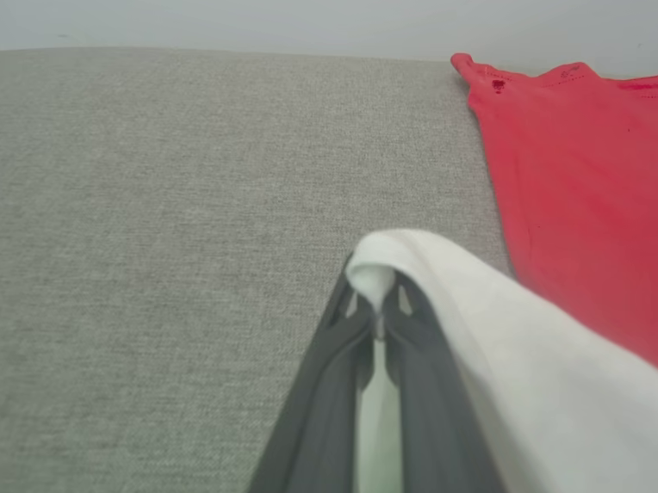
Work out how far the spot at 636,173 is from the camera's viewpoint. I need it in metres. Depth: 0.198 metres.
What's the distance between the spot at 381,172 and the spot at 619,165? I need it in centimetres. That's roughly 13.0 centimetres.
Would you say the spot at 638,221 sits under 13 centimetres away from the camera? No.
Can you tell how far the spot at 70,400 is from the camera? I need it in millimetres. The spot at 70,400 sits about 143 millimetres away.
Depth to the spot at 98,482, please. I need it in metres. It's 0.127 metres away.
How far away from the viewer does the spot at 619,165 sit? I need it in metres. I'd say 0.203 metres.
